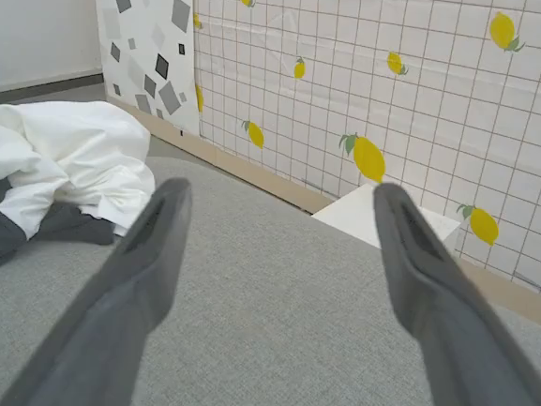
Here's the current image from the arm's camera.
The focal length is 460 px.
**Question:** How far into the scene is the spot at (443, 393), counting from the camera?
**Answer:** 7.4 cm

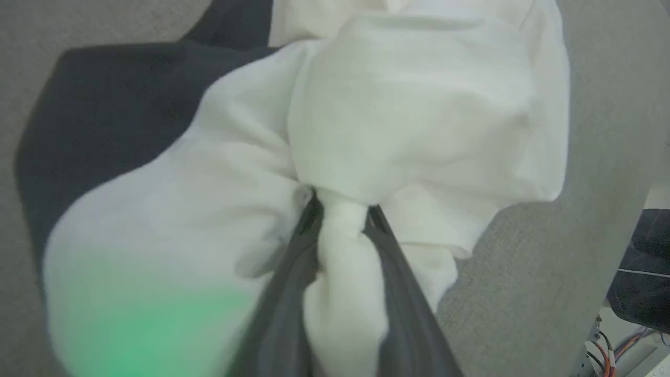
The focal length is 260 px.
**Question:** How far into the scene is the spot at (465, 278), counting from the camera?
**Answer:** 14.1 cm

